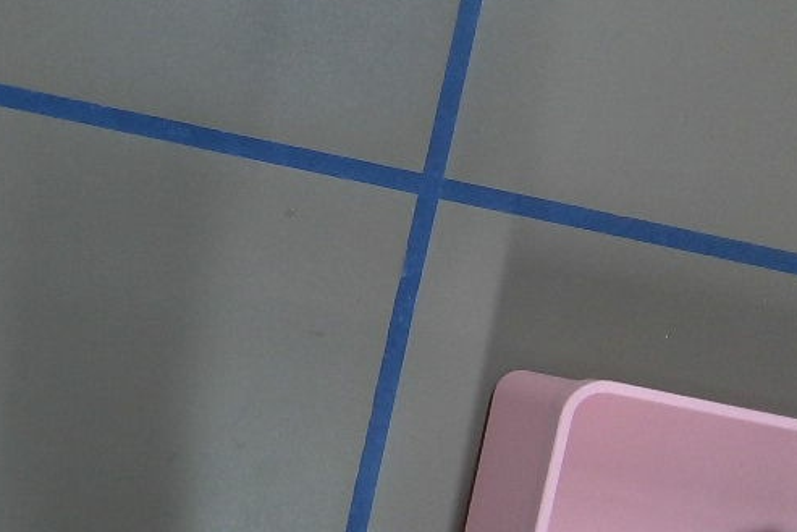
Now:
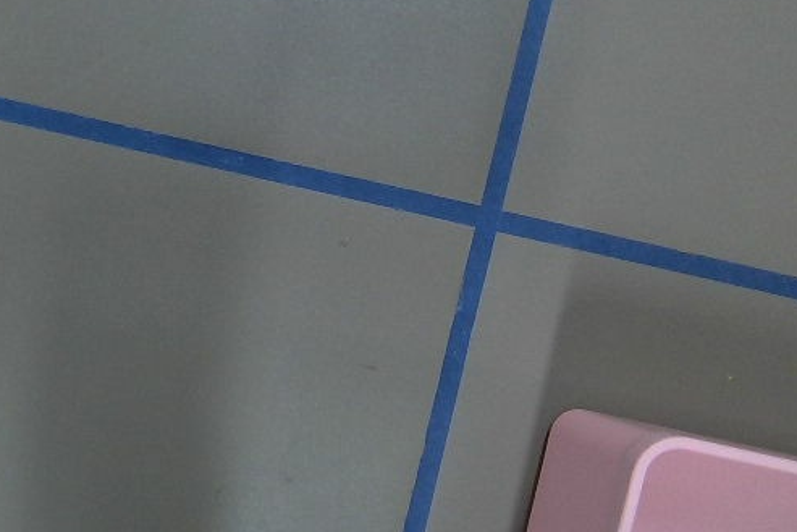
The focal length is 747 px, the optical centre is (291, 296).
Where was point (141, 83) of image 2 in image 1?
[87, 56]
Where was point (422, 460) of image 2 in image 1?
[371, 423]
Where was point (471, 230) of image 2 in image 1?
[414, 197]
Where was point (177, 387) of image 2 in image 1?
[128, 357]
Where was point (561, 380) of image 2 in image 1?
[504, 343]
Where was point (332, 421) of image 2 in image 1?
[282, 387]
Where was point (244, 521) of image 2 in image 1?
[198, 488]
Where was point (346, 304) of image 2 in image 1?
[294, 272]
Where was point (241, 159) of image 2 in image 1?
[188, 130]
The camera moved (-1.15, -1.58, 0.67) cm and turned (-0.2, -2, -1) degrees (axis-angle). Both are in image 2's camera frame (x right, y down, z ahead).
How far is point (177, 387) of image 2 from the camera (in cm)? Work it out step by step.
Match in image 1: (128, 357)
Lens distortion: small
Without the rotation = (128, 357) rotated by (0.2, 2, 1) degrees = (154, 351)
Disparity in y = 351 - 387 = -36 px
Pixels from centre = 351 - 296 = 55 px
Depth = (focal length * move down - pixels from centre * move ahead) / disparity = (747 * (-1.58) - 55 * 0.67) / (-36) = (-1180.26 - 36.85) / (-36) = -1217.11 / (-36) = 33.8 cm
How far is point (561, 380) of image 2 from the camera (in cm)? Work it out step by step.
Match in image 1: (504, 343)
Lens distortion: small
Without the rotation = (504, 343) rotated by (0.2, 2, 1) degrees = (532, 345)
Disparity in y = 345 - 380 = -35 px
Pixels from centre = 345 - 296 = 49 px
Depth = (focal length * move down - pixels from centre * move ahead) / disparity = (747 * (-1.58) - 49 * 0.67) / (-35) = (-1180.26 - 32.83) / (-35) = -1213.09 / (-35) = 34.7 cm
